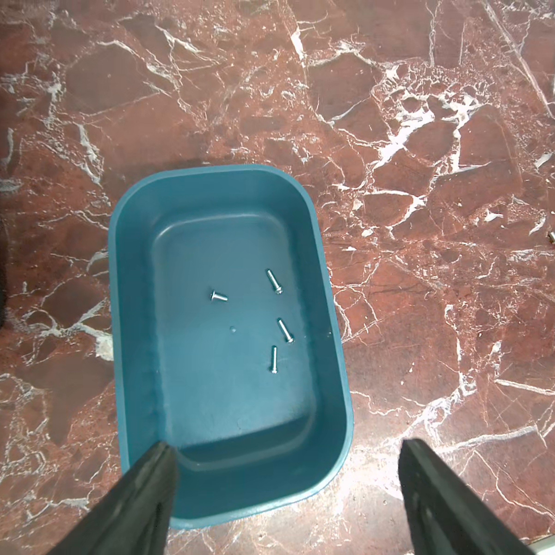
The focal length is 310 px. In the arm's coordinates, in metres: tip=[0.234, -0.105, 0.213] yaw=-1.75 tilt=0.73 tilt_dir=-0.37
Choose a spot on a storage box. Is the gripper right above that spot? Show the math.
Storage box: pixel (218, 398)
Where the gripper would land: (250, 391)
Offset right in the image ~ -0.027 m
Offset up in the image ~ -0.006 m
Image right, in the arm's axes = (cos(yaw), sin(yaw)) = (cos(-1.75), sin(-1.75)) = (-0.178, -0.984)
Image up, in the arm's axes = (-sin(yaw), cos(yaw)) = (0.984, -0.178)
Move = offset right * image right + offset up * image up = -0.027 * (-0.178, -0.984) + (-0.006) * (0.984, -0.178) = (-0.001, 0.028) m
New position = tip + move = (0.234, -0.105) + (-0.001, 0.028) = (0.233, -0.077) m
Length of the move = sqrt((-0.001)**2 + 0.028**2) = 0.028 m
Lined up (within 0.02 m)? 0.028 >= 0.02, so no
